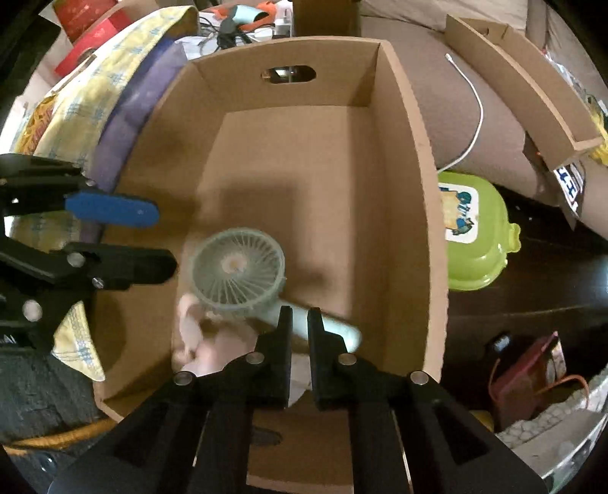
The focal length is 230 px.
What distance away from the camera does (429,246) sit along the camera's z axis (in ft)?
0.376

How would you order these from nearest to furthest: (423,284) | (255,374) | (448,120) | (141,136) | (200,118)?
(255,374) → (423,284) → (141,136) → (200,118) → (448,120)

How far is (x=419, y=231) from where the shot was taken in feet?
0.430

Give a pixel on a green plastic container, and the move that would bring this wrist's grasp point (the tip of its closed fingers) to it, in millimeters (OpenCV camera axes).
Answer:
[474,231], offset (278, -69, 162)

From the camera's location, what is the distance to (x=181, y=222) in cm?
24.1

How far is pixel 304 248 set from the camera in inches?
9.17

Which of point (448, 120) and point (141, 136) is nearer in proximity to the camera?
point (141, 136)

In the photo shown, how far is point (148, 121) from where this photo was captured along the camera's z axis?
16.9 cm

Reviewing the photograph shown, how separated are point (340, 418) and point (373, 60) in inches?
14.69

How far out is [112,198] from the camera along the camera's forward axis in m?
0.095

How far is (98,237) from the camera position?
133mm

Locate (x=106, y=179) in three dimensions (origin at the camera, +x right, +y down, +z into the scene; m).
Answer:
(-0.155, -0.059, 0.135)

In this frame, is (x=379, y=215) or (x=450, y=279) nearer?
(x=379, y=215)

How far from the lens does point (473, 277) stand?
0.307m

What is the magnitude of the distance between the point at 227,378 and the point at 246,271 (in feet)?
0.398

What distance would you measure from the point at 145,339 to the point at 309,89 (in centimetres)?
34.7

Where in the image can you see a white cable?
(481,114)

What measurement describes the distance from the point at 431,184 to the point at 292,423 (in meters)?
0.214

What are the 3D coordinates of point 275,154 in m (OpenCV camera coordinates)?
(-0.028, -0.119, 0.266)
